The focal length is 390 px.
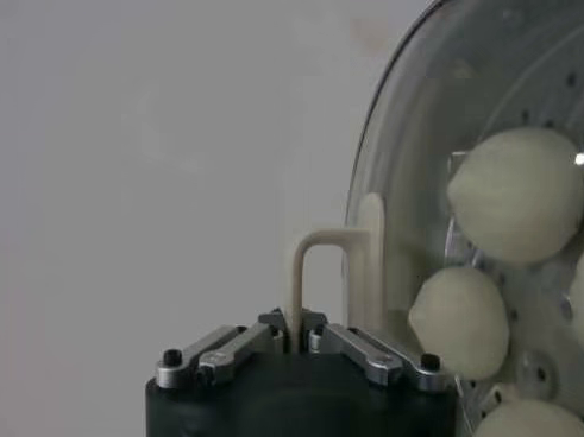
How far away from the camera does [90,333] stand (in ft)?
1.662

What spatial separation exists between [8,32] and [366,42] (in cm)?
51.3

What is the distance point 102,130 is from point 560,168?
1.732ft

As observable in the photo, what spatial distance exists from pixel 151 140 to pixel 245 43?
196 millimetres

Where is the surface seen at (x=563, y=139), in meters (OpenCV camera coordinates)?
(0.147, -0.043, 0.217)

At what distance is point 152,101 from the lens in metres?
0.543

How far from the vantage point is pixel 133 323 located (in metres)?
0.512

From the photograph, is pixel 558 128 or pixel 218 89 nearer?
pixel 558 128

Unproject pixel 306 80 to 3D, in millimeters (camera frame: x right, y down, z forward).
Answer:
(20, -200, 567)

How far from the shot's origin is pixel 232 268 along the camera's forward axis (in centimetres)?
53.1

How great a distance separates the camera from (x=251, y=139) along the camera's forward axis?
55.2 cm

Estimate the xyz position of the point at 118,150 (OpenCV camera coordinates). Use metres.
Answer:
(-0.242, -0.095, 0.533)

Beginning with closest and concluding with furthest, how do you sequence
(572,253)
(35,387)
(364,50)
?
(572,253) → (35,387) → (364,50)

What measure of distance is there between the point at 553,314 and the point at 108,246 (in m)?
0.495

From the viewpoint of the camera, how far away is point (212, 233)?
0.534 metres

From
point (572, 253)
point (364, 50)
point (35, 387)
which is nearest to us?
point (572, 253)

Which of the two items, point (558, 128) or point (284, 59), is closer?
point (558, 128)

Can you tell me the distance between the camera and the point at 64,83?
0.533 metres

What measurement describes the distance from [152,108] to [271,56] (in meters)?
0.186

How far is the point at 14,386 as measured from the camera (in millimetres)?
492

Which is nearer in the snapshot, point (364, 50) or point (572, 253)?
point (572, 253)

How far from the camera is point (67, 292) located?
0.509m

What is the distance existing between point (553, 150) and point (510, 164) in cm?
2.1
